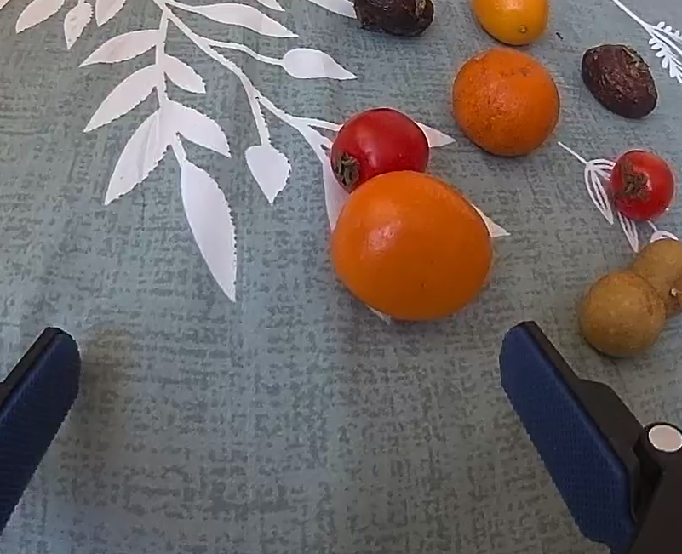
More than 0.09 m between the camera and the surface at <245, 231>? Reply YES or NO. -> YES
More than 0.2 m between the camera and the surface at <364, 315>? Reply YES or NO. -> NO
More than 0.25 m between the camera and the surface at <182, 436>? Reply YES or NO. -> NO
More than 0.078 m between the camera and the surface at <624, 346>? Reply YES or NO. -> YES
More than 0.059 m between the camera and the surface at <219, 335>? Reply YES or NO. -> YES
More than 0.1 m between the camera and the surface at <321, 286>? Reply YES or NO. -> YES
